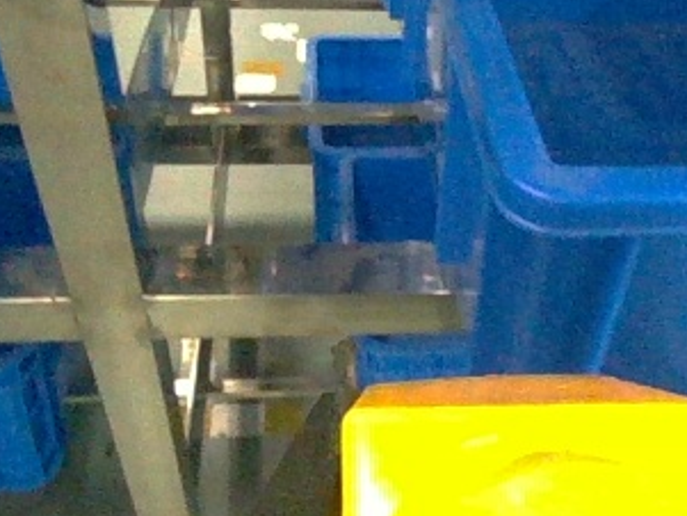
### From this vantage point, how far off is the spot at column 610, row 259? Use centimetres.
30.1 cm

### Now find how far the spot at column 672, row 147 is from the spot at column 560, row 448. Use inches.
23.9 in

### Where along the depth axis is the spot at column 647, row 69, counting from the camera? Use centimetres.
70.8 cm

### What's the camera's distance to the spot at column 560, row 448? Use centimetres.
7.1 cm

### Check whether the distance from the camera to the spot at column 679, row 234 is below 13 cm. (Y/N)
N

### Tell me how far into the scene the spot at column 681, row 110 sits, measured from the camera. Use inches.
26.4 in

